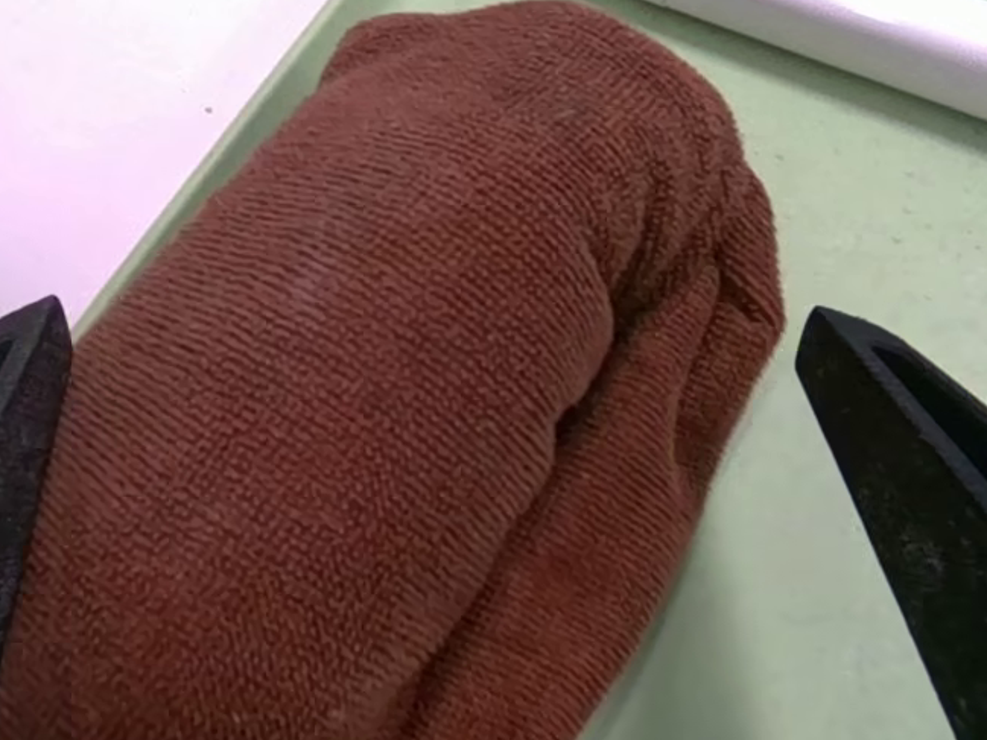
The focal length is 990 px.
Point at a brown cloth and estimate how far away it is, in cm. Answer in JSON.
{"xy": [420, 365], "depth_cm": 10.9}
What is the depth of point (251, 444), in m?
0.106
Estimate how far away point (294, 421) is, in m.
0.107
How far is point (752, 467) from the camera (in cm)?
15.5
